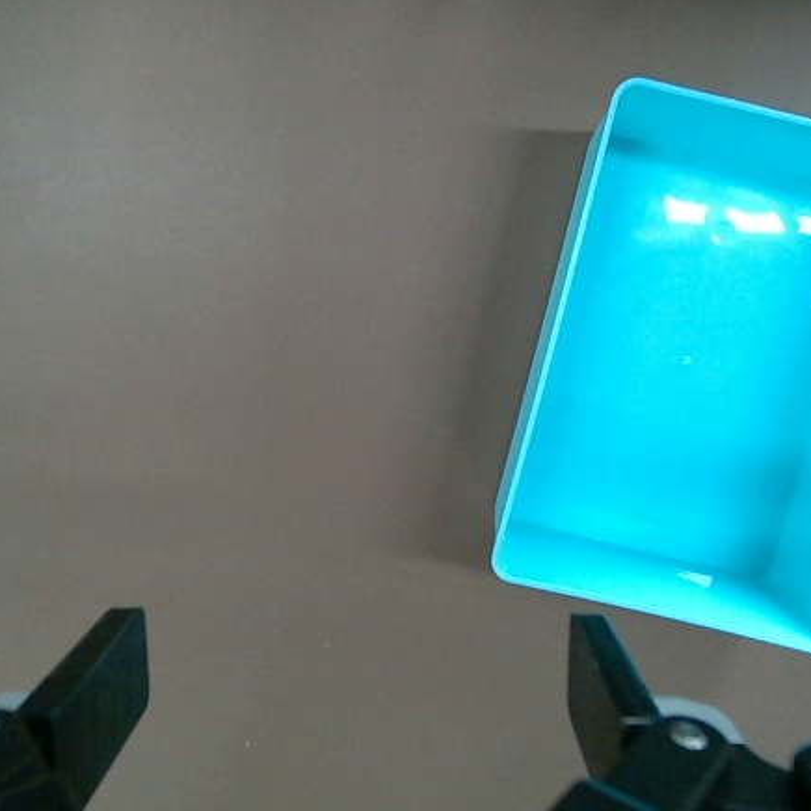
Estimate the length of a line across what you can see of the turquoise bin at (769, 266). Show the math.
Actual span ≈ 31.8 cm
Opposite edges: (679, 617), (808, 119)
Span in pixels = sqrt((808 - 679)^2 + (617 - 119)^2) = 514 px
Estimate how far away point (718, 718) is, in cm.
57.0
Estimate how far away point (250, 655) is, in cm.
57.6
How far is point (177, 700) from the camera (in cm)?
58.3
